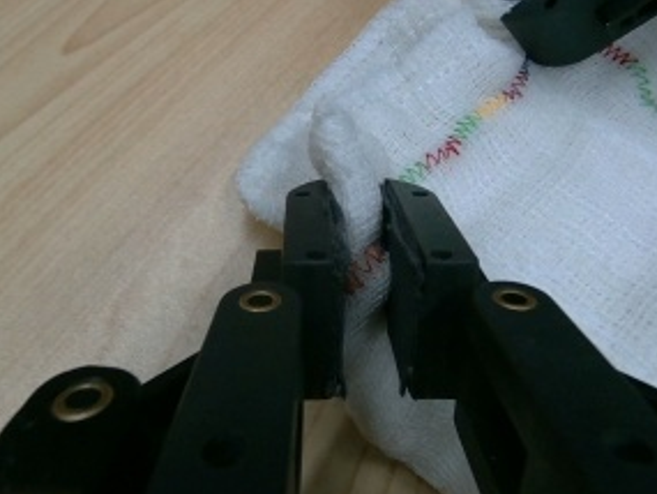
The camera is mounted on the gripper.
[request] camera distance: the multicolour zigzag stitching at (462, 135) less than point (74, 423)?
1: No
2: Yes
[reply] 1
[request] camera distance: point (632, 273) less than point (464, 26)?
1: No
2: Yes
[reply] 2
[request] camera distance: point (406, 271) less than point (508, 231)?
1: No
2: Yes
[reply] 2
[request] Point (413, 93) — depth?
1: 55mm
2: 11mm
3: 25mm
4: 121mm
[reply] 4
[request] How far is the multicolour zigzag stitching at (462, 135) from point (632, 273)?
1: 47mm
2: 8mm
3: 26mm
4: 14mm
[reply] 1
